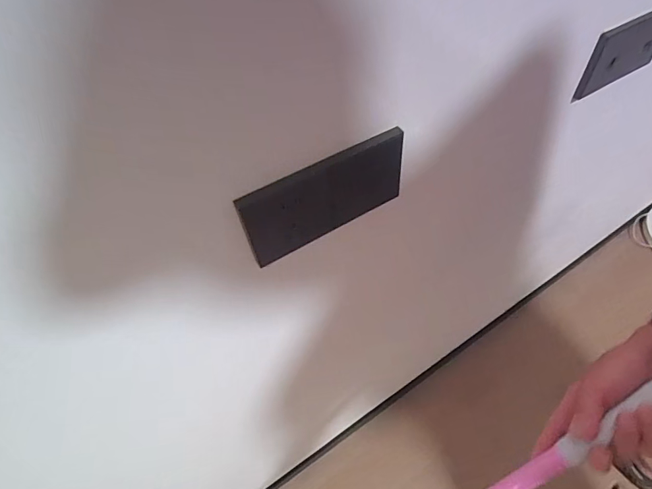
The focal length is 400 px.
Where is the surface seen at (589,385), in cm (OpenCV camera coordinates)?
(27.0, 14.4, 38.9)

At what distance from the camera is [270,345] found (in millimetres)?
1021

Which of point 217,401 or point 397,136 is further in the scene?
point 217,401

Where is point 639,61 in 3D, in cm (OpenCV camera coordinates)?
(48.1, -28.1, 57.7)

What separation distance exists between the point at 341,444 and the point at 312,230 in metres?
0.902

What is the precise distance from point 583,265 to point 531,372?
51.8 centimetres

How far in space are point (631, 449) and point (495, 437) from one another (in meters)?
0.834

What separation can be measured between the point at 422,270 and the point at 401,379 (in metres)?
0.385

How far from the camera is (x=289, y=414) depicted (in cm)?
107.8

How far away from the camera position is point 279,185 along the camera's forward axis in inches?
14.00

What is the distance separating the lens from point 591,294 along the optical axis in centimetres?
136.2

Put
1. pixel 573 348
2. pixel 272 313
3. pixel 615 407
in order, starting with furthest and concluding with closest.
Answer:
1. pixel 573 348
2. pixel 272 313
3. pixel 615 407

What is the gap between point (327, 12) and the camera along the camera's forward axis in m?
0.311

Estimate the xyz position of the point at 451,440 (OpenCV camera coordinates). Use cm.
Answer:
(35.7, 55.4, 110.9)

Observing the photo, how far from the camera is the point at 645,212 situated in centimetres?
151.2

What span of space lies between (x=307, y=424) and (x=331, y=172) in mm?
909

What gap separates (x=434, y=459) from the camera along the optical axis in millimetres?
1095

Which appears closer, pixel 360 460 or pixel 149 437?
pixel 149 437

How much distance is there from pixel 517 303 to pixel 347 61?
1.175 m

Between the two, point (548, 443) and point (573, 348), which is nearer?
point (548, 443)

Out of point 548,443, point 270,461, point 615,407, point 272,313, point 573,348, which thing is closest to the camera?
point 615,407

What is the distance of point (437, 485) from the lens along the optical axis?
3.504 ft

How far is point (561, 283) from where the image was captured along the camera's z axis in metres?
1.379
